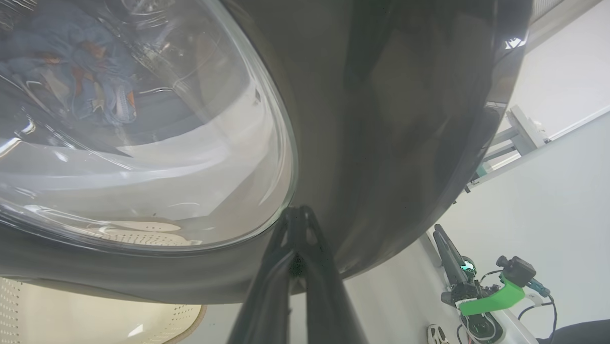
In the comparison between point (42, 306) and point (157, 338), the closer to the camera is point (42, 306).
In the comparison between point (57, 321) and point (139, 330), the closer to the camera is point (57, 321).
In the comparison between point (50, 337) and point (109, 312), the closer to the camera is point (50, 337).
Taking depth into account, point (139, 330) and point (57, 321) are 0.138 m apart.
The range from the camera to point (180, 318) is 0.497 m.
A straight line from point (109, 312) to point (42, 306) would be 0.105 m long.
